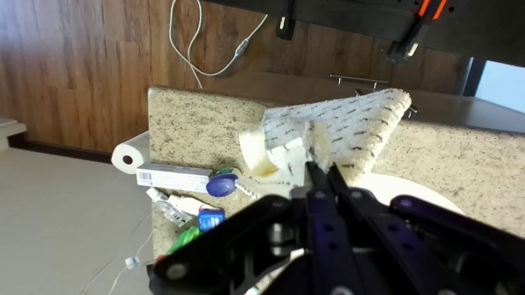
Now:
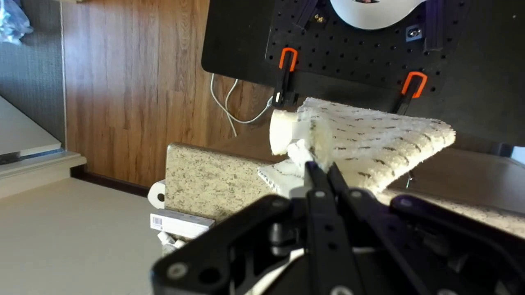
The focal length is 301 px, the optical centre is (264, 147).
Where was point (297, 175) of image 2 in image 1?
moved
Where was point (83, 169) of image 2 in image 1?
[23, 137]
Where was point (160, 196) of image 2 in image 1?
[126, 158]
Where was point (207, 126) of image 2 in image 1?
[169, 81]
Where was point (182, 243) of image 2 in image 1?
[176, 198]
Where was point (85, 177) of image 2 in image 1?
[29, 146]
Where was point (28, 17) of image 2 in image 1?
out of view
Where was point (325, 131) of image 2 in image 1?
moved
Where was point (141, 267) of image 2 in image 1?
[115, 234]
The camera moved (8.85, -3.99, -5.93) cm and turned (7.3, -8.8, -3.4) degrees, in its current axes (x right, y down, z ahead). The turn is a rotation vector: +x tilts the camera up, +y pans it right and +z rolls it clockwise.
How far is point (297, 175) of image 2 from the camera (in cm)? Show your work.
Match in image 1: it moved, so can't triangulate
Estimated depth ≈ 17.5 cm
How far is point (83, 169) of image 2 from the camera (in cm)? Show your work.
Match in image 1: (23, 137)
Lens distortion: small
Corrected for the turn = (23, 137) rotated by (-7.3, 8.8, 3.4) degrees = (91, 163)
Shift in x = 91 - 83 = 8 px, too small to triangulate
Estimated depth ≈ 206.9 cm
